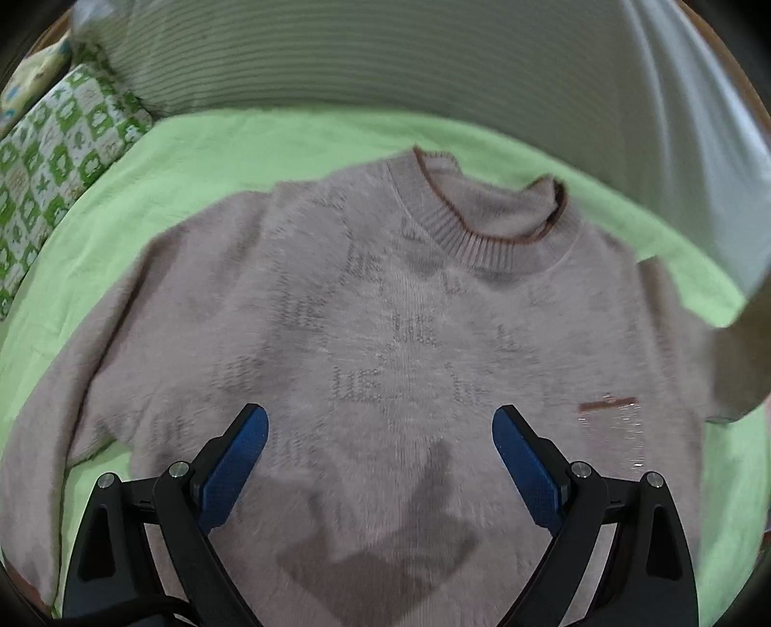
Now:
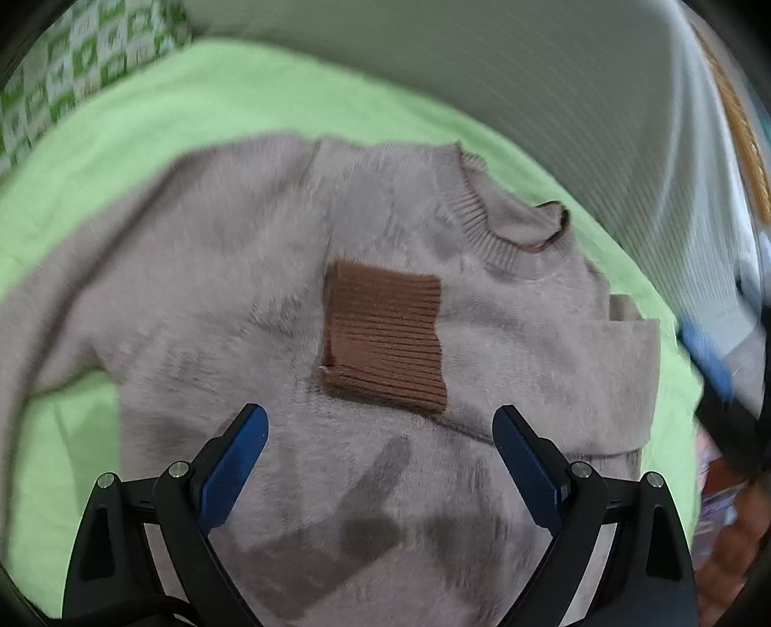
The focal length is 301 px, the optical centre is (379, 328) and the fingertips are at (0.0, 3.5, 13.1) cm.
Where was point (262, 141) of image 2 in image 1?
[219, 207]
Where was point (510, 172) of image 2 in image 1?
[487, 160]
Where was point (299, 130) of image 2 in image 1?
[255, 185]
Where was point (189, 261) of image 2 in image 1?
[171, 339]
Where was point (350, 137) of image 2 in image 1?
[302, 176]
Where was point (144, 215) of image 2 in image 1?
[133, 303]
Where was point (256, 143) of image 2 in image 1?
[213, 211]
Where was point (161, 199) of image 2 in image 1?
[144, 285]
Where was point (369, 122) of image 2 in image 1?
[322, 155]
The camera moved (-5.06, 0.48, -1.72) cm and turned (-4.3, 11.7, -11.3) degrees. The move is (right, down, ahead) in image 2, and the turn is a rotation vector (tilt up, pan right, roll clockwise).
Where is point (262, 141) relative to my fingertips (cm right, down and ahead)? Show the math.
In image 1: (219, 207)
Lens distortion: significant, but it mostly cancels in the depth
Corrected for the turn = (219, 207) rotated by (4.3, -11.7, 11.3) degrees = (157, 119)
Shift in x = 157 - 262 = -105 px
Pixels from centre = 157 - 379 = -222 px
Depth = (focal length · move right - pixels from centre · move ahead) / shift = (301 · (-5.06) - (-222) · (-1.72)) / (-105) = (-1523.06 - 381.84) / (-105) = -1904.9 / (-105) = 18.1 cm
Right of the camera ≈ -8.7 cm
Down from the camera ≈ -14.1 cm
From the fingertips = (right, down, depth) - fingertips = (-8.7, -14.1, 18.1) - (0.0, 3.5, 13.1) = (-8.7, -17.6, 5.0) cm
Between the fingers? no
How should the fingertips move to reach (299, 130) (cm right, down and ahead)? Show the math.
In image 1: (255, 185)
Lens distortion: significant, but it mostly cancels in the depth
Corrected for the turn = (255, 185) rotated by (4.3, -11.7, 11.3) degrees = (207, 107)
Shift in x = 207 - 299 = -92 px
Pixels from centre = 207 - 379 = -172 px
Depth = (focal length · move right - pixels from centre · move ahead) / shift = (301 · (-5.06) - (-172) · (-1.72)) / (-92) = (-1523.06 - 295.84) / (-92) = -1818.9 / (-92) = 19.8 cm
Right of the camera ≈ -6.4 cm
Down from the camera ≈ -16.0 cm
From the fingertips = (right, down, depth) - fingertips = (-6.4, -16.0, 19.8) - (0.0, 3.5, 13.1) = (-6.4, -19.5, 6.7) cm
Between the fingers? no
